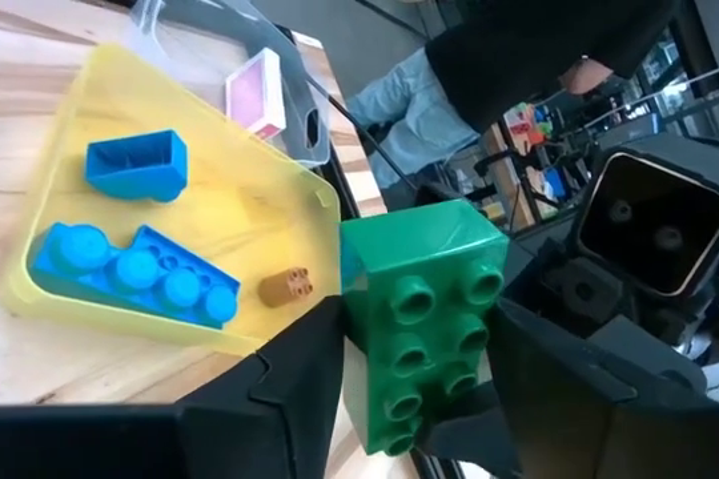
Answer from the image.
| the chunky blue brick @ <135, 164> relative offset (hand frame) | 19.3 centimeters to the left, then 0.2 centimeters up, then 22.2 centimeters forward |
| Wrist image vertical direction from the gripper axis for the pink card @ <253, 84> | up |
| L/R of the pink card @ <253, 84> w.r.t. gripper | left |
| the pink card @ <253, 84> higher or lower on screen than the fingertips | higher |
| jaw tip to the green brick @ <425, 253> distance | 2.9 centimeters |
